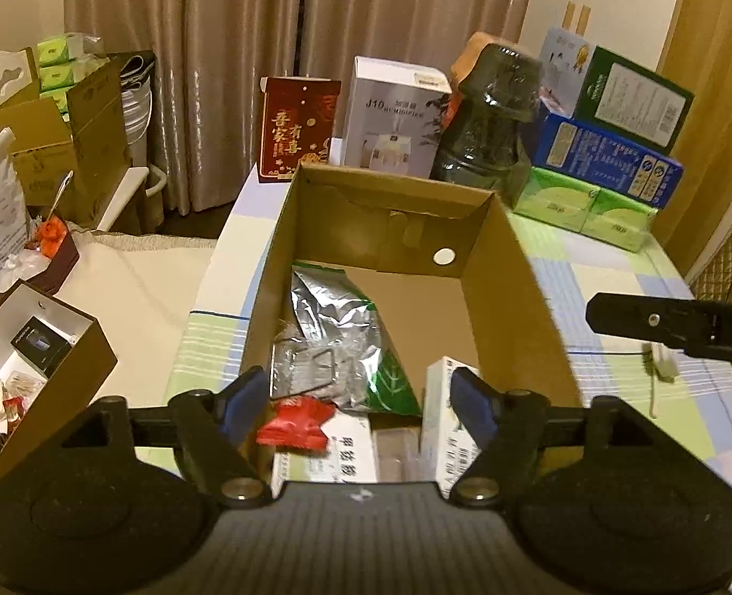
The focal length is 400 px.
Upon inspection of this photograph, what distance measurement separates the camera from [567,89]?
518mm

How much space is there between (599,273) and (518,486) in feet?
1.992

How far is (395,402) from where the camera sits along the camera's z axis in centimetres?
32.8

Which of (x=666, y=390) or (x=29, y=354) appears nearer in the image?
(x=666, y=390)

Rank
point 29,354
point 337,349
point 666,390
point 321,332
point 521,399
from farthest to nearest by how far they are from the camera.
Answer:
1. point 29,354
2. point 666,390
3. point 321,332
4. point 337,349
5. point 521,399

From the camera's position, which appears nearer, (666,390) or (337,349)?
(337,349)

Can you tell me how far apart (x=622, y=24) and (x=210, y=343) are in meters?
1.068

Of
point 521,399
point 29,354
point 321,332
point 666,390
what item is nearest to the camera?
point 521,399

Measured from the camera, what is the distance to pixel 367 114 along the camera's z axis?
1.679ft

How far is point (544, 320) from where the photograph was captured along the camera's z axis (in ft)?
0.948

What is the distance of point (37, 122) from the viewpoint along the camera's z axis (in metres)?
0.654

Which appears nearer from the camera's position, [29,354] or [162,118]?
[29,354]

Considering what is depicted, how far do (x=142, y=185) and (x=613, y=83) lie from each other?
1.383 meters

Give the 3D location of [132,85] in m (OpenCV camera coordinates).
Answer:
(-0.777, -0.693, 1.028)

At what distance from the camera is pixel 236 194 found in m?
1.713

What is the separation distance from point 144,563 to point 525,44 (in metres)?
1.565

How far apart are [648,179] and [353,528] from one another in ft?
2.323

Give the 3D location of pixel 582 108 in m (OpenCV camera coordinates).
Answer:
(0.324, -0.276, 0.486)

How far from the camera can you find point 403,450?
30.9cm

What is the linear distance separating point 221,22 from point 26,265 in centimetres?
110.4

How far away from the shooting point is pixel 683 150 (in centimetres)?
68.8

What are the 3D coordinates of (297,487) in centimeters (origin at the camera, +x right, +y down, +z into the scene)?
(-1.1, 3.2, 6.2)

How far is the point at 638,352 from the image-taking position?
17.80 inches
